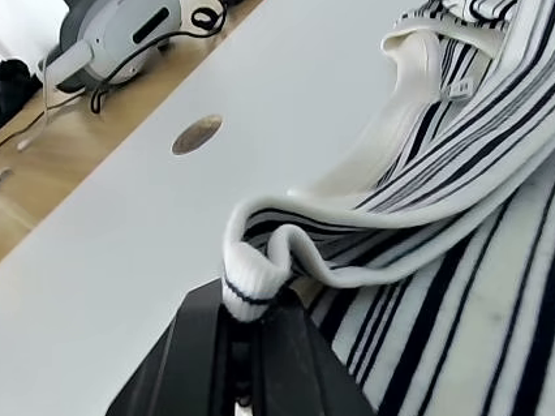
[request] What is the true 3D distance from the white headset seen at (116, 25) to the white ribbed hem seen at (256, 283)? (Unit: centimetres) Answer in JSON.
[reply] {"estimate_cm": 55.4}
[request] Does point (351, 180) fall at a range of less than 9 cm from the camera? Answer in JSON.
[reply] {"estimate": false}
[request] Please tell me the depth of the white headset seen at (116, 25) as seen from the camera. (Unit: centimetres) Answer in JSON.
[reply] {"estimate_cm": 52.8}
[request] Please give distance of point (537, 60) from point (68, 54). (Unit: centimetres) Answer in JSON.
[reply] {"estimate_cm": 55.1}
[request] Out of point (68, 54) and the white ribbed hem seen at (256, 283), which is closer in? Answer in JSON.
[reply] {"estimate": "white ribbed hem seen at (256, 283)"}
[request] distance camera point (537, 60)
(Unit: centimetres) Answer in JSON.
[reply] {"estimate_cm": 17.8}
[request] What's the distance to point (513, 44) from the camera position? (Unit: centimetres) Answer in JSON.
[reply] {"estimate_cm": 19.6}
